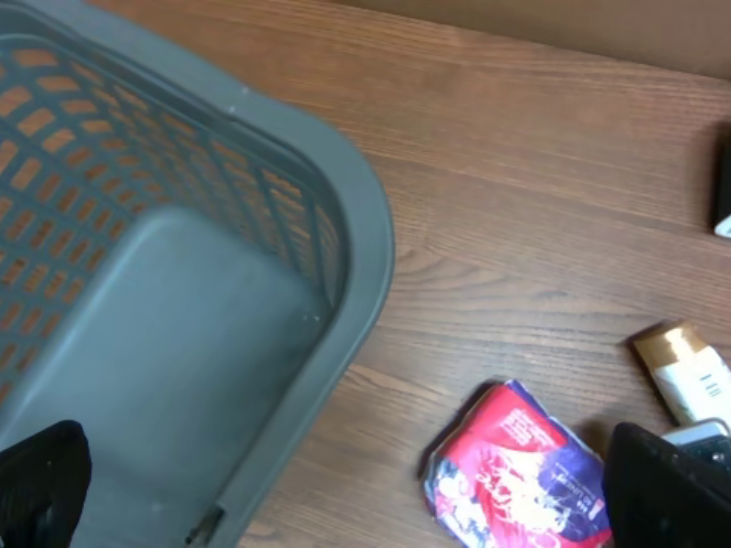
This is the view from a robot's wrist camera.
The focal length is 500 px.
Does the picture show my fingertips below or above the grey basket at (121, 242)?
below

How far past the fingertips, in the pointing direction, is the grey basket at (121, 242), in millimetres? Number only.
374

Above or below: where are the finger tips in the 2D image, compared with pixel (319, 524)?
above

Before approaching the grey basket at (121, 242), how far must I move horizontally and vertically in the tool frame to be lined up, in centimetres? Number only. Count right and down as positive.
[-21, 11]

